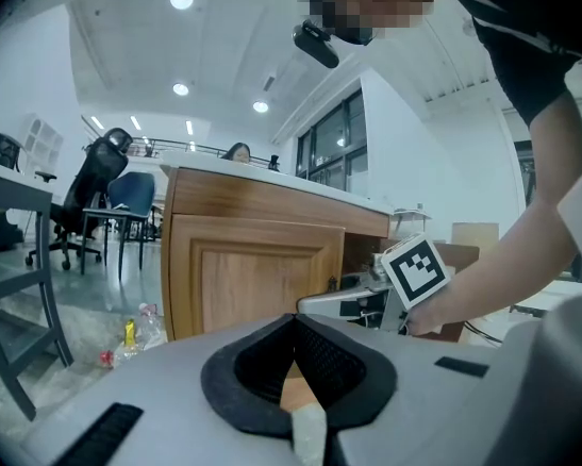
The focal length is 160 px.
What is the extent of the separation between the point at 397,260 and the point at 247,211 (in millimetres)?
228

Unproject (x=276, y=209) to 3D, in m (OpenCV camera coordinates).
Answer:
(-0.027, -0.043, 0.287)

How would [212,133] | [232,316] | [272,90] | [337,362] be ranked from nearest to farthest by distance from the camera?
[337,362]
[232,316]
[272,90]
[212,133]

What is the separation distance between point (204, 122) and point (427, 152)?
6252 millimetres

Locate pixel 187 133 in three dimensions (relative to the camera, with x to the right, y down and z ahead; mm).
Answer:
(-3472, -3359, 4365)

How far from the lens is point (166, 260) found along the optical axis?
0.668ft

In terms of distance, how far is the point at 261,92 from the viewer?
3.995 m

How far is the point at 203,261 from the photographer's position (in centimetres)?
23.7

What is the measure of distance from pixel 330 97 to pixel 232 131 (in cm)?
352.1

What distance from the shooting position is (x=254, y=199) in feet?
0.880

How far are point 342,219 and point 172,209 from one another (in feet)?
1.097

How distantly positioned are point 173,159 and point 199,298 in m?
0.224

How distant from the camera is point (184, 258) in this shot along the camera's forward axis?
0.218m

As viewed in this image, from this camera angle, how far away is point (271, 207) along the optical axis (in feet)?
0.930

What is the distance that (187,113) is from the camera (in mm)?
3974

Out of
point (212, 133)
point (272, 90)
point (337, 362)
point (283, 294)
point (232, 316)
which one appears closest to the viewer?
point (337, 362)

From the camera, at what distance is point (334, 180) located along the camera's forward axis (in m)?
4.298

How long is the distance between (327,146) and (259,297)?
17.296 ft

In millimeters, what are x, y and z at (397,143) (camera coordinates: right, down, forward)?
(1943, -1649, 2402)

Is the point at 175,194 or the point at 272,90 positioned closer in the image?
the point at 175,194

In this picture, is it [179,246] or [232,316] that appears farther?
[232,316]

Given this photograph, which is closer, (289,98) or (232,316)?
(232,316)

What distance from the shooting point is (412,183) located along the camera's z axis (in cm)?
219.9
